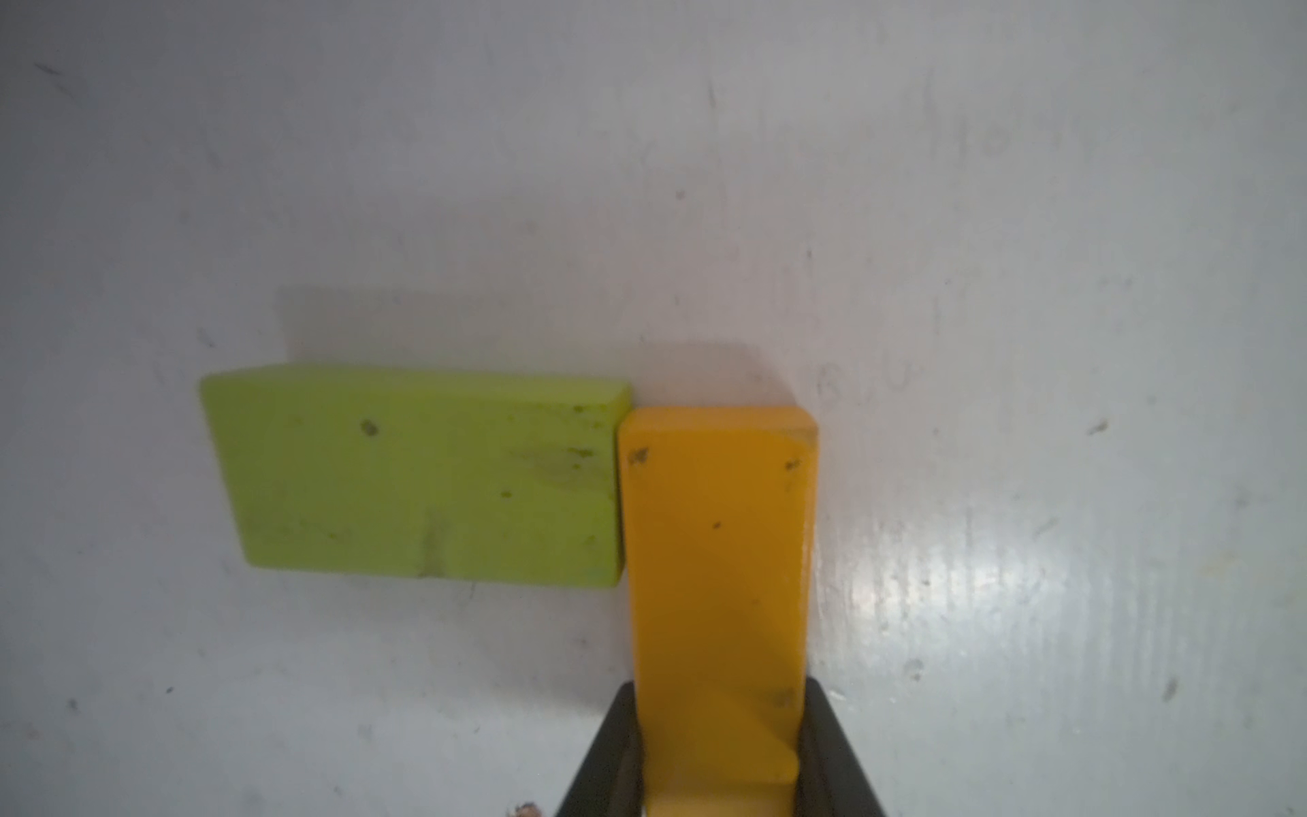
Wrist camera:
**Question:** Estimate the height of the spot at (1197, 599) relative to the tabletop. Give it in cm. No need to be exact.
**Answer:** 0 cm

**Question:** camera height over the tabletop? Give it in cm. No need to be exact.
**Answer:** 8 cm

